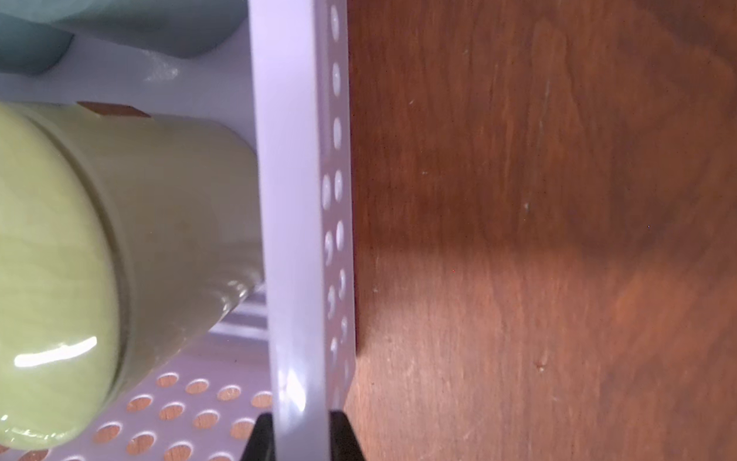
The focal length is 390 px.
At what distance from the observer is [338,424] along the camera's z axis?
0.078 metres

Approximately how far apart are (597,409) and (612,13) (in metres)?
0.111

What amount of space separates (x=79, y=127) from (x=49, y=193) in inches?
0.75

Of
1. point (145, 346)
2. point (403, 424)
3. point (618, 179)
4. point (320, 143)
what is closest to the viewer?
point (320, 143)

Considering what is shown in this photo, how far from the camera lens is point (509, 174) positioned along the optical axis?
5.13 inches

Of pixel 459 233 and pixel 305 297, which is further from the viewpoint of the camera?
pixel 459 233

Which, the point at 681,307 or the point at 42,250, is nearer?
the point at 42,250

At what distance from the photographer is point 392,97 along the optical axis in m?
0.132

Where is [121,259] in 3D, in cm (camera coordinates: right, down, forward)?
(-5.3, 0.6, 7.8)

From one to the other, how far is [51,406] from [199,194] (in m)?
0.056

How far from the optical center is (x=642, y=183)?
0.125m

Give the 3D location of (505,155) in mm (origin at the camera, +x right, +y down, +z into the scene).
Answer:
(41, -22, 129)

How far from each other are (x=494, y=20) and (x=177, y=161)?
0.327 feet

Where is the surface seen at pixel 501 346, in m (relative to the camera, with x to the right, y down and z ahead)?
(0.043, 0.036, 0.143)

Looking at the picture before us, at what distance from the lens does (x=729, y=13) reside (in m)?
0.113

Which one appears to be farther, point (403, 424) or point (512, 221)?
point (403, 424)

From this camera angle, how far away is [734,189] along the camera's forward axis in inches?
4.77

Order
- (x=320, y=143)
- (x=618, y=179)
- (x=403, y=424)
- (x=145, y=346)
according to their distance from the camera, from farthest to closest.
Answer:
(x=403, y=424)
(x=618, y=179)
(x=145, y=346)
(x=320, y=143)

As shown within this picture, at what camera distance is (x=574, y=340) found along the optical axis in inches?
5.42

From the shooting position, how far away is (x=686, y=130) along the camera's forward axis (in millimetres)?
120

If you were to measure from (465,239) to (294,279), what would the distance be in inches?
3.34

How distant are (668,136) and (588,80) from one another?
25 mm

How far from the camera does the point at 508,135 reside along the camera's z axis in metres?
0.128
